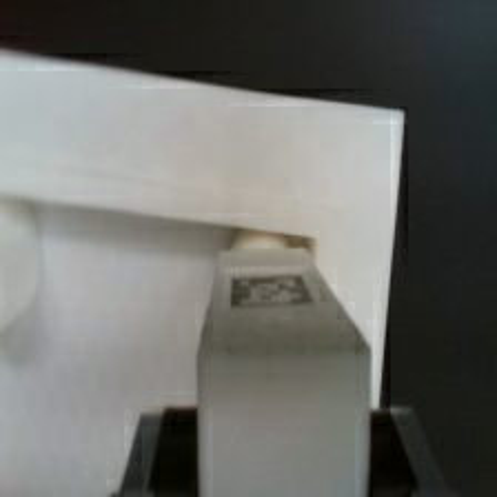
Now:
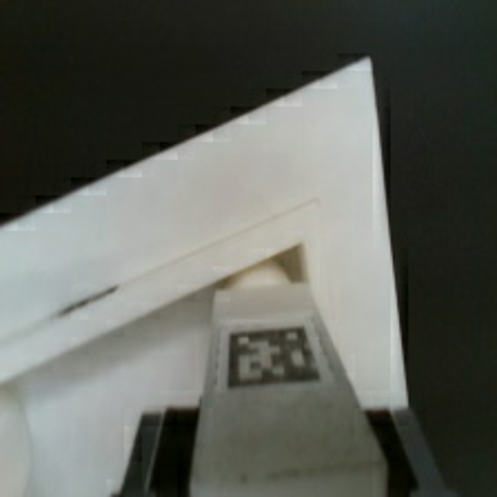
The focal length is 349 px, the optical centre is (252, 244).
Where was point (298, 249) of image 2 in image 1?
[309, 241]
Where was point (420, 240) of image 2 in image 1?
[402, 309]
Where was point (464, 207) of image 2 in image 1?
[443, 308]
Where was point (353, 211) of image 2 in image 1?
[364, 245]
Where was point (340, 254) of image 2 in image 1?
[345, 272]
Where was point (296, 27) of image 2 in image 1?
[349, 51]
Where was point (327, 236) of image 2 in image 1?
[338, 249]
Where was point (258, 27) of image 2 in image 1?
[317, 24]
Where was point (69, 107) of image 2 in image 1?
out of view
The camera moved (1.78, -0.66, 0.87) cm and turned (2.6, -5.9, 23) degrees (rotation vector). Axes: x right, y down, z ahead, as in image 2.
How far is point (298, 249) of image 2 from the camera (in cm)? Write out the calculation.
Match in image 1: (309, 241)
Lens distortion: small
Without the rotation = (309, 241) rotated by (-2.6, 5.9, -23) degrees = (343, 227)
Shift in x = 343 - 298 = 45 px
Pixels from centre = 343 - 252 = 91 px
Depth = (focal length * move right - pixels from centre * move ahead) / shift = (349 * 1.78 - 91 * 0.87) / 45 = (621.22 - 79.17) / 45 = 542.05 / 45 = 12.0 cm
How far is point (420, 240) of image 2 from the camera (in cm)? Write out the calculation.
Match in image 1: (402, 309)
Lens distortion: small, but non-square pixels can throw off triangulation
Estimated depth ~ 13.9 cm
